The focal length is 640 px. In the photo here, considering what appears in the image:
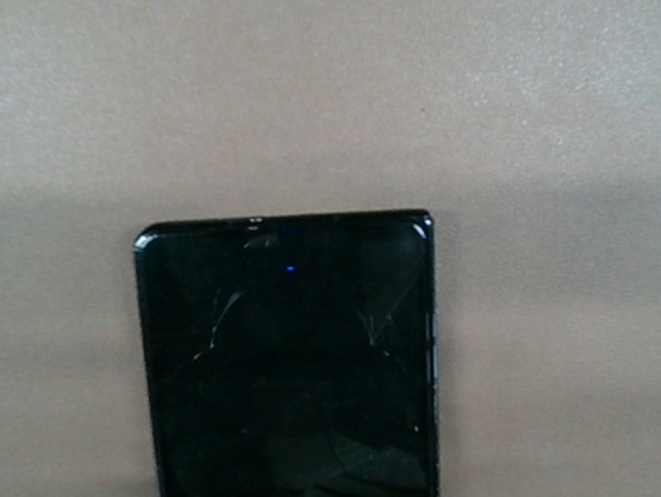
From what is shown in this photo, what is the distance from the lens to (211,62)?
152 mm

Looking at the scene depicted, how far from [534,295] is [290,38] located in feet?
0.285

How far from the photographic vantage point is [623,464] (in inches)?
6.68

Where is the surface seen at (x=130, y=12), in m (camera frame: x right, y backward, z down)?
(-0.046, -0.149, -0.054)

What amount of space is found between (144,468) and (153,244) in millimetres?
60

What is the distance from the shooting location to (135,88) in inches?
5.96

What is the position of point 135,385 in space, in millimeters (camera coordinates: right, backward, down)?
(-50, -161, 35)

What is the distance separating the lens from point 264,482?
0.157 metres

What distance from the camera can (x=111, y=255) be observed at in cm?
15.6

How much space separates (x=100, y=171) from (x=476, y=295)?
97 mm

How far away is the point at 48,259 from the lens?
0.510 ft

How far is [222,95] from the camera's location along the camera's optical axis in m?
0.153

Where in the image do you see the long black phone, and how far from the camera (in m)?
[287, 436], 0.156 m

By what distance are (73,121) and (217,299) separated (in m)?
0.053

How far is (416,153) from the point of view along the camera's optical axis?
0.516 ft
